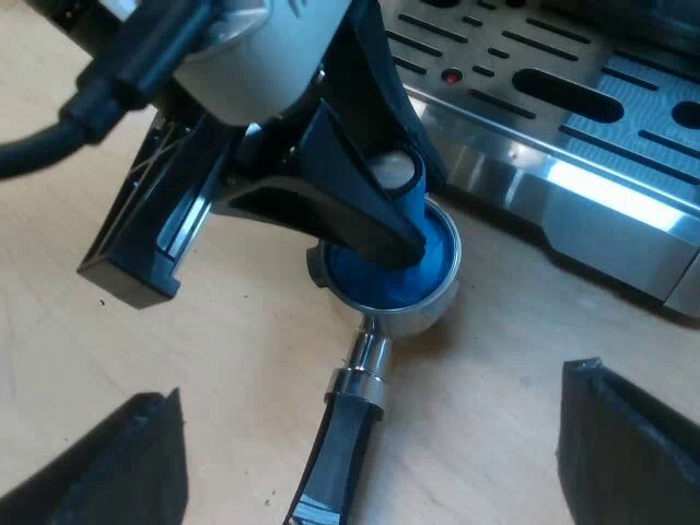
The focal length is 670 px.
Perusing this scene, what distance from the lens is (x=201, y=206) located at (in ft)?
0.590

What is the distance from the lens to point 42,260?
0.365 meters

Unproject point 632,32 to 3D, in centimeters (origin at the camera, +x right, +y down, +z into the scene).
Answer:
(14.3, -12.8, 35.5)

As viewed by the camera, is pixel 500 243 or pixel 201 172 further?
pixel 500 243

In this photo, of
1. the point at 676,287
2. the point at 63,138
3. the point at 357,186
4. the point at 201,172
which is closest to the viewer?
the point at 63,138

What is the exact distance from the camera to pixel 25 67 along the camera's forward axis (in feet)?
1.481

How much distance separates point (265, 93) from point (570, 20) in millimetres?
266

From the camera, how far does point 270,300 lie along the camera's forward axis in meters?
0.344

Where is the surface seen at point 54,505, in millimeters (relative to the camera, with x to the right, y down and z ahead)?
(-32, 24, 71)

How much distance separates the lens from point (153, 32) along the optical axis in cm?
12.2

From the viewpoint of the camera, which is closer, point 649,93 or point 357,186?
point 357,186

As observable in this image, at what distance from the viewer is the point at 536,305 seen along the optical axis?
0.335m

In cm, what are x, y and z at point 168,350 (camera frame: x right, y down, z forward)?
(-9.4, 3.8, 33.2)

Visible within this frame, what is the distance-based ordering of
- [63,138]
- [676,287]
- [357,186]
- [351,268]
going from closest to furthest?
[63,138]
[357,186]
[351,268]
[676,287]

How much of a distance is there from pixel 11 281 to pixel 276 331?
0.147 meters

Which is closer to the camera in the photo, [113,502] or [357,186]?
[113,502]

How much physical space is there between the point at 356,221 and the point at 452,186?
0.177 m

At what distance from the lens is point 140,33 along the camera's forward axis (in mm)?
122

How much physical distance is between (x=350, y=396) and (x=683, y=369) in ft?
0.521

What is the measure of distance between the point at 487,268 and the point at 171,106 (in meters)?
0.206

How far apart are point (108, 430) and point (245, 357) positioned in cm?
24.1

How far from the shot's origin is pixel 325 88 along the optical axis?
0.225m

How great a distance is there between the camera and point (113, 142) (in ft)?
1.344
